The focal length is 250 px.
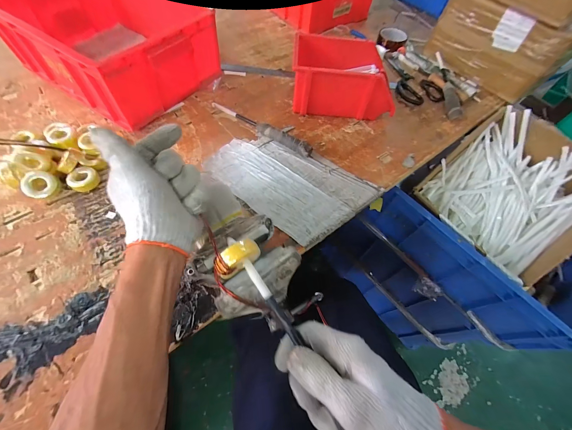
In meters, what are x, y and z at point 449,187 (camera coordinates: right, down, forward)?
(0.459, -0.077, 0.697)

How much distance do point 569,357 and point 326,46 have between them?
1.709 metres

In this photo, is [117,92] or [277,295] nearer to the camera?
[277,295]

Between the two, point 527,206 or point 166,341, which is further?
point 527,206

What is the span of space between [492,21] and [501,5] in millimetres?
33

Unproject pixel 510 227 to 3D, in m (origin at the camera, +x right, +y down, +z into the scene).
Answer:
(0.576, 0.033, 0.636)

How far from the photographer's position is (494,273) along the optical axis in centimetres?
53.2

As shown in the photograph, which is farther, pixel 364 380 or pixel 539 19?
pixel 539 19

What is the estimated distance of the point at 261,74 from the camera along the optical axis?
0.689 m

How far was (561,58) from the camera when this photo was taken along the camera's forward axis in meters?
0.634

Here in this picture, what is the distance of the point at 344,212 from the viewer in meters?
0.470

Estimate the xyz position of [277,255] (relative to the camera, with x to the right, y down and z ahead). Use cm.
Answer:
(-1.0, 4.7, 28.7)

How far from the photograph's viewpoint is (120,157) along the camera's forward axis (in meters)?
0.243

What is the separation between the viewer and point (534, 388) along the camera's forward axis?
1.084m

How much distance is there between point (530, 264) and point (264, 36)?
974mm

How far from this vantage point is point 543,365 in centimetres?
113.7

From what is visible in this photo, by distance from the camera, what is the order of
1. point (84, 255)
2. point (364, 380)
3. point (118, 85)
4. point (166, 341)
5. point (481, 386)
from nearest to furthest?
1. point (364, 380)
2. point (166, 341)
3. point (84, 255)
4. point (118, 85)
5. point (481, 386)

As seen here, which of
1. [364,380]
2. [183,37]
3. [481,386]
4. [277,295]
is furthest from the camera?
[481,386]

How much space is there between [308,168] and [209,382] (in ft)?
3.143

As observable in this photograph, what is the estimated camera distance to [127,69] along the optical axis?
0.456m

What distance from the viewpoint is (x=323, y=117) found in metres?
0.617

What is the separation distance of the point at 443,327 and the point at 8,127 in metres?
1.262

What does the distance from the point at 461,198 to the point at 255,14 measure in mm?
902
